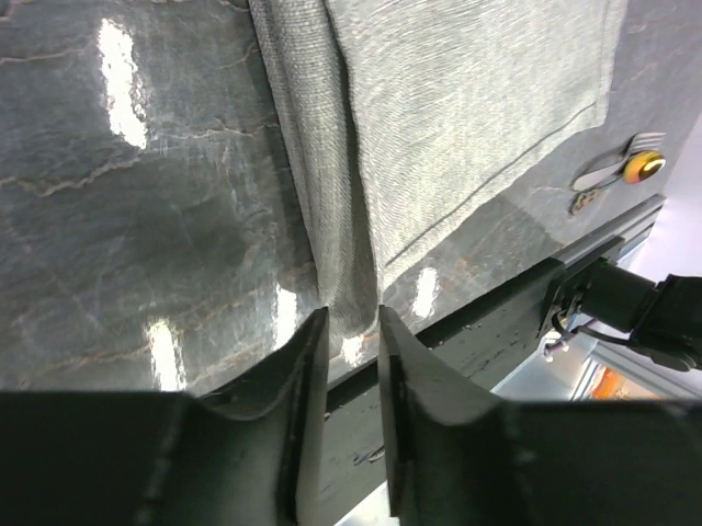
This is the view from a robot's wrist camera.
Operator: Tell me the distance between the camera and the spot at pixel (121,254). [centimetres]
Robot: 11.5 centimeters
Operator: So how far away from us is the spot at pixel (215,301) in this picture, in centimetres?
Robot: 14.4 centimeters
Operator: Work out how far the spot at pixel (361,471) is from the camera's viewpoint. [centimetres]
Robot: 28.4 centimeters
Operator: What's the distance between the spot at pixel (101,252) and the spot at pixel (215,301), in centimetres?
Robot: 4.1 centimeters
